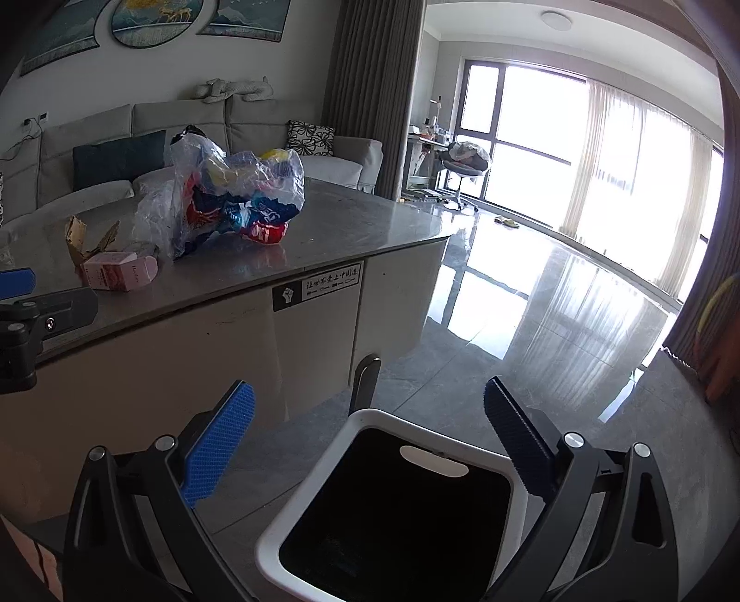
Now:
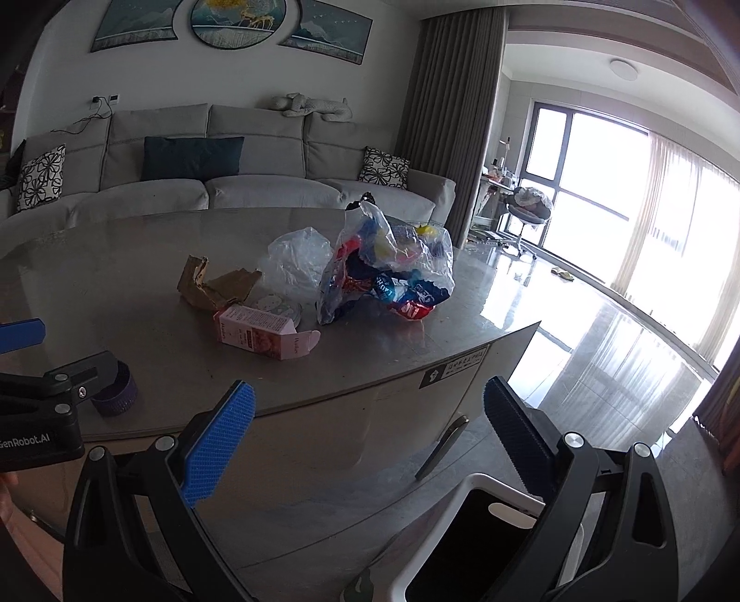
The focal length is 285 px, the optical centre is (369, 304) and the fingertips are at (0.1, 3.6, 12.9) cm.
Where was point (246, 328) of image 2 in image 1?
[99, 267]
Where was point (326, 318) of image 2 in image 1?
[176, 252]
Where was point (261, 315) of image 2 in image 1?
[114, 255]
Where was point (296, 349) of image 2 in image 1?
[137, 277]
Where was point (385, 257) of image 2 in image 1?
[220, 182]
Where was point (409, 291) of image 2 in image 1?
[252, 212]
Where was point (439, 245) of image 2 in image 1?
[286, 166]
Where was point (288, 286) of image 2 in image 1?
[154, 235]
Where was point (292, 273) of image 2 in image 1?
[156, 222]
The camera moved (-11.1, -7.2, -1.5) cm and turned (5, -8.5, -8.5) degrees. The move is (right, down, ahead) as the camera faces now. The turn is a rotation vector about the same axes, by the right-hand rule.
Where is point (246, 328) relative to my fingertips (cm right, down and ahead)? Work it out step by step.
In image 1: (99, 267)
Lens distortion: too large to triangulate
Depth ≈ 22.5 cm
Right of the camera ≈ -10.5 cm
Down from the camera ≈ 2.1 cm
Offset = (right, down, depth) - fingertips = (-10.5, 2.1, 22.5) - (0.1, 3.6, 12.9) = (-10.6, -1.5, 9.6) cm
Between the fingers? no
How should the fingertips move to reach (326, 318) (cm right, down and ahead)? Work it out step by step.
In image 1: (176, 252)
Lens distortion: too large to triangulate
Depth ≈ 29.2 cm
Right of the camera = (x - centre x) * depth / focal length = (326 - 369) * 29.2 / 285 = -4.4 cm
Down from the camera = (y - centre y) * depth / focal length = (318 - 304) * 29.2 / 285 = 1.4 cm
Offset = (right, down, depth) - fingertips = (-4.4, 1.4, 29.2) - (0.1, 3.6, 12.9) = (-4.5, -2.2, 16.3) cm
Between the fingers? no
